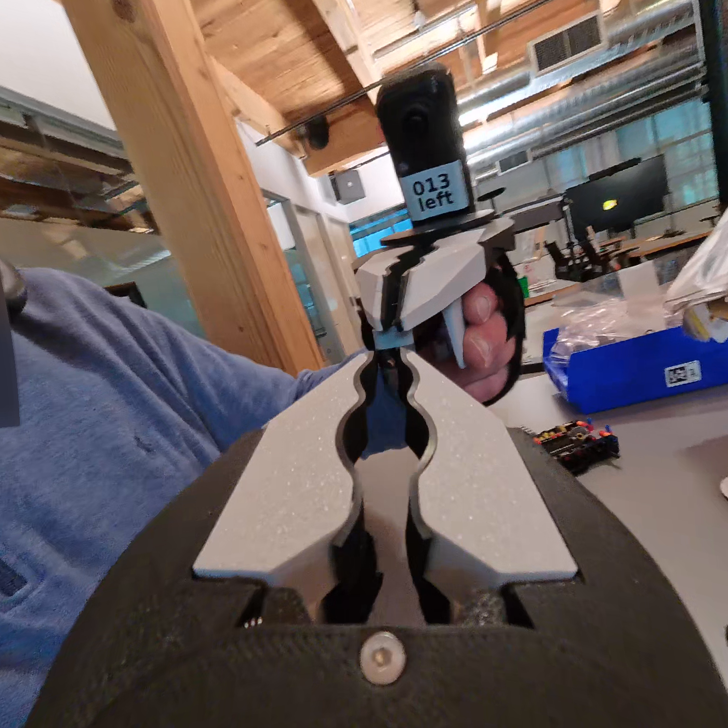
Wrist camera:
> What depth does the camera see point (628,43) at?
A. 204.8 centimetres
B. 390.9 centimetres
B
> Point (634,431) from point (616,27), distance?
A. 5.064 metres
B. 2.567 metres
A
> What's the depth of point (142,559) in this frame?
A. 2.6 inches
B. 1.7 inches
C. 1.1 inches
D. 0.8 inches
A
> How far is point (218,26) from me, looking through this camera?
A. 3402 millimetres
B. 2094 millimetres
A
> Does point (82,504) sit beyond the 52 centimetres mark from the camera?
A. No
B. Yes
A
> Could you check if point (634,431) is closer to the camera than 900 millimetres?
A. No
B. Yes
B
